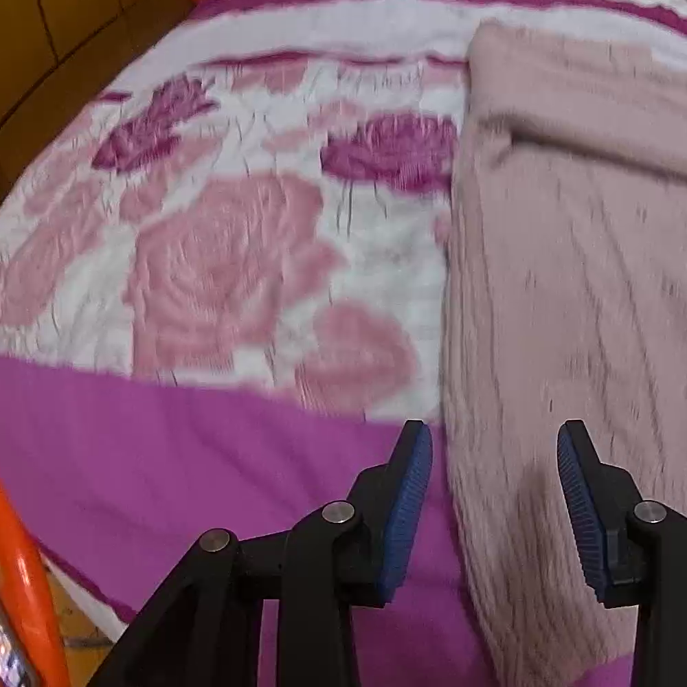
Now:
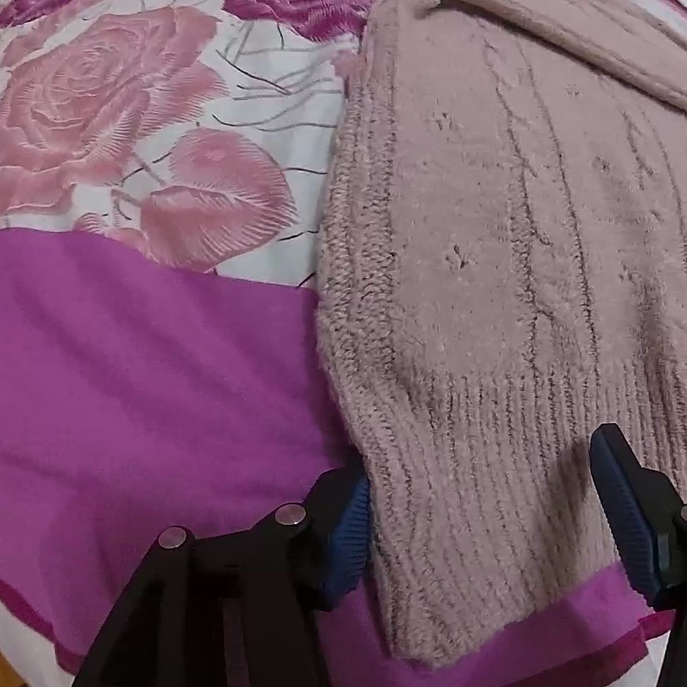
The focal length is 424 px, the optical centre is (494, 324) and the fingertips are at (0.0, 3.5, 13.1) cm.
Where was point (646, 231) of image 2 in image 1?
out of view
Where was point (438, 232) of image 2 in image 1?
[531, 383]
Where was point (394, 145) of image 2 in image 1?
[492, 316]
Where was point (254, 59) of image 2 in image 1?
[364, 231]
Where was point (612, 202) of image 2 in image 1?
[678, 322]
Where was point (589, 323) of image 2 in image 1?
[656, 437]
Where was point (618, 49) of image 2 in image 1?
[681, 148]
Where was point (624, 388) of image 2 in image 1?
out of view
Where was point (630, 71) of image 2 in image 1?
out of view
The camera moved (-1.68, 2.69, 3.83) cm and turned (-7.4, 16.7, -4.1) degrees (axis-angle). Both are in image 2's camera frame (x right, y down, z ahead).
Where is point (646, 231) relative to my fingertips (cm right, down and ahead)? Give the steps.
In image 1: out of view, so can't triangulate
Depth by eye ≈ 15.7 cm
Right of the camera ≈ 6.0 cm
Down from the camera ≈ -3.6 cm
From the fingertips = (right, down, depth) - fingertips = (6.0, -3.6, 15.7) - (0.0, 3.5, 13.1) = (6.0, -7.1, 2.6) cm
Between the fingers? no
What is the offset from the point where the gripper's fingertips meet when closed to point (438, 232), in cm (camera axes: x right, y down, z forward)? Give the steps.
In image 1: (531, 383)
Lens distortion: small
With the camera's turn undone = (531, 383) rotated by (7.4, -16.7, 4.1) degrees = (404, 326)
Parallax in y = 326 - 232 = 94 px
Pixels from centre = 326 - 324 = 2 px
Depth = (focal length × move down - pixels from centre × move ahead) / parallax = (424 × 2.69 - 2 × 3.83) / 94 = (1140.56 - 7.66) / 94 = 1132.9 / 94 = 12.1 cm
Right of the camera = (x - centre x) × depth / focal length = (438 - 494) × 12.1 / 424 = -1.6 cm
Down from the camera = (y - centre y) × depth / focal length = (232 - 324) × 12.1 / 424 = -2.6 cm
From the fingertips = (right, down, depth) - fingertips = (-1.6, -2.6, 12.1) - (0.0, 3.5, 13.1) = (-1.6, -6.1, -1.0) cm
Between the fingers? no
